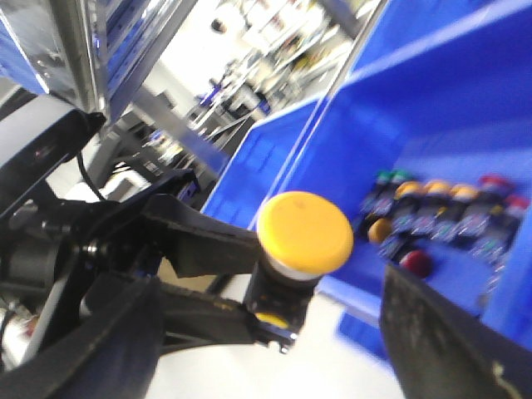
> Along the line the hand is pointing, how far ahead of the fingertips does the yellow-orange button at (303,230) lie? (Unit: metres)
0.037 m or so.
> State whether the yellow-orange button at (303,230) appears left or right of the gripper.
Right, I think.
